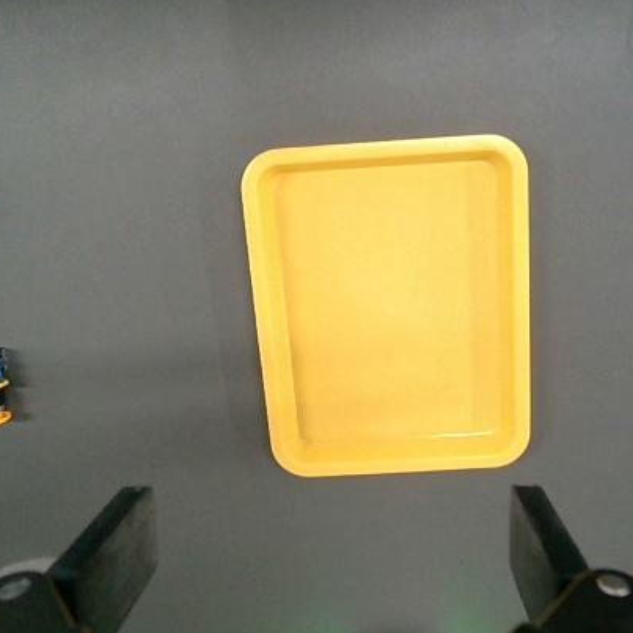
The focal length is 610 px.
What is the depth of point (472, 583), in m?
0.69
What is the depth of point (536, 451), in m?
0.65
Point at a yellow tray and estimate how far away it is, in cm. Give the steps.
Location: (390, 245)
Endpoints: (382, 143), (404, 471)
Size in pixels = sqrt((404 - 382)**2 + (471 - 143)**2) = 329 px
Physical size ~ 33.3 cm
Depth = focal length * physical size / size in pixels = 610 * 33.3 / 329 = 61.7 cm
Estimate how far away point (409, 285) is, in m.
0.61
